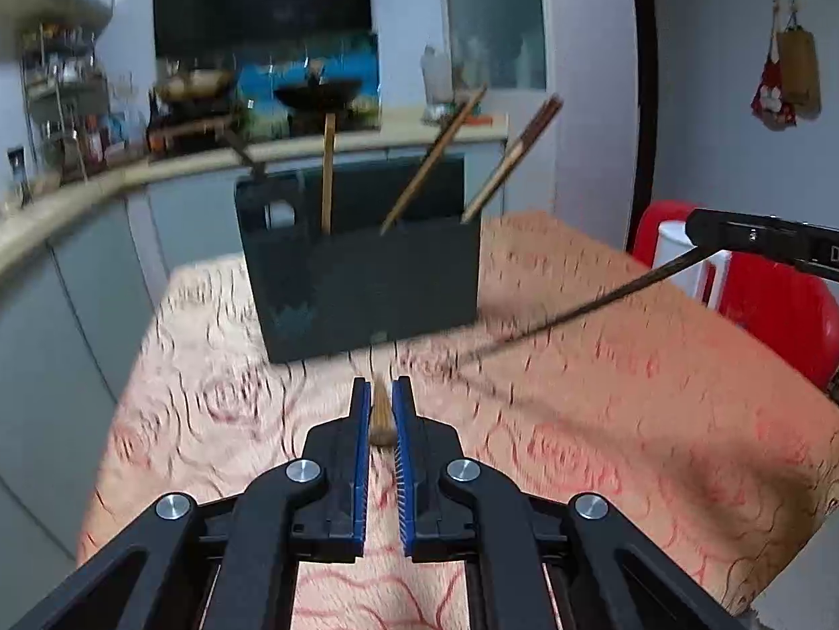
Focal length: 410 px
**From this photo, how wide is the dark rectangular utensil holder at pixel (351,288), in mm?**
Approx. 205 millimetres

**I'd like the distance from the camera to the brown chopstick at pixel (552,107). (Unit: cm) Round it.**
Approx. 30 centimetres

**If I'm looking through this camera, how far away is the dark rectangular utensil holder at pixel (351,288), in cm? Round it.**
Approx. 35 centimetres

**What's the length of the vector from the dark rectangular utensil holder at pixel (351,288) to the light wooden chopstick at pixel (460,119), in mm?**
Approx. 176 millimetres

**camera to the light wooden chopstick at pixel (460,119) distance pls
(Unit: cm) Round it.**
Approx. 33 centimetres

